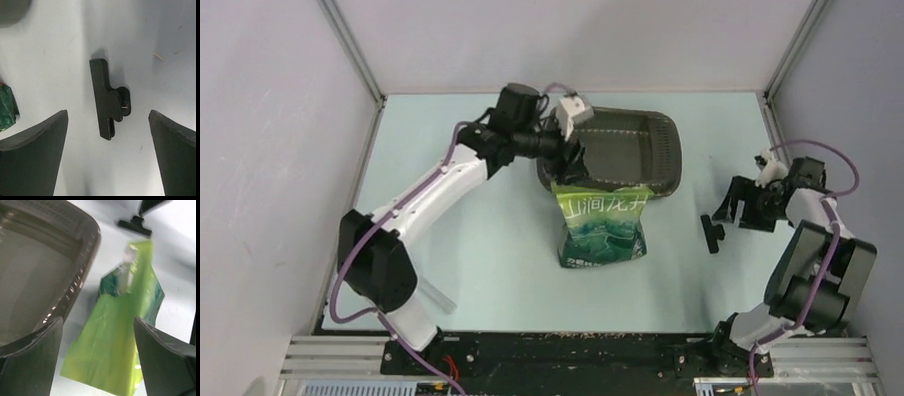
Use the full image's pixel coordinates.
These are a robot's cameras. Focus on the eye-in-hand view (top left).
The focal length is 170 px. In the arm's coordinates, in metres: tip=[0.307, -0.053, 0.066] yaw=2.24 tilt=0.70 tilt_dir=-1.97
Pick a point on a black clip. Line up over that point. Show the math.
Black clip: at (109, 100)
Where the gripper would land: (121, 101)
Gap right in the picture ≈ -0.015 m
Gap up in the picture ≈ -0.001 m
Picture right, in the arm's axes = (cos(yaw), sin(yaw)) = (cos(2.24), sin(2.24)) = (-0.620, 0.784)
Picture up, in the arm's axes = (-sin(yaw), cos(yaw)) = (-0.784, -0.620)
Move = gap right * picture right + gap up * picture up = -0.015 * (-0.620, 0.784) + (-0.001) * (-0.784, -0.620) = (0.010, -0.011) m
New position = tip + move = (0.307, -0.053) + (0.010, -0.011) = (0.317, -0.064) m
Distance to move = sqrt(0.010^2 + (-0.011)^2) = 0.015 m
Already lined up (within 0.02 m)? 0.015 < 0.02, so yes
